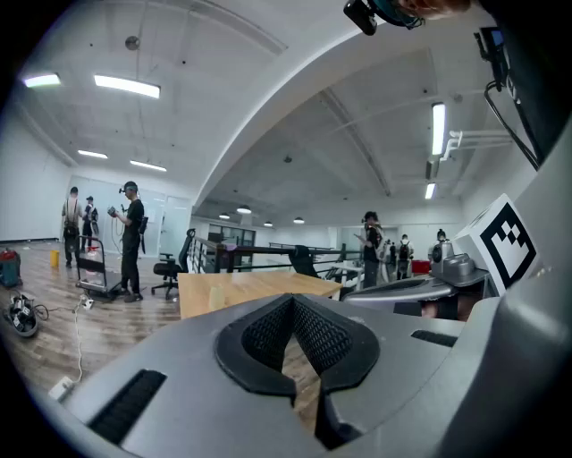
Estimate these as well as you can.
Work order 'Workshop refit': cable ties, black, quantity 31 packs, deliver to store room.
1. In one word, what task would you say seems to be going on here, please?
Testing
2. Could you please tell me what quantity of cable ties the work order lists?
31 packs
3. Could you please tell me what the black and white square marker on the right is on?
The black and white marker is on a white block-shaped piece.
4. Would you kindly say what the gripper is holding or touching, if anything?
Nothing, it's empty
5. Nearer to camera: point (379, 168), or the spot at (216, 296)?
The spot at (216, 296)
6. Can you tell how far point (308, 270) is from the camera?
About 1.77 meters
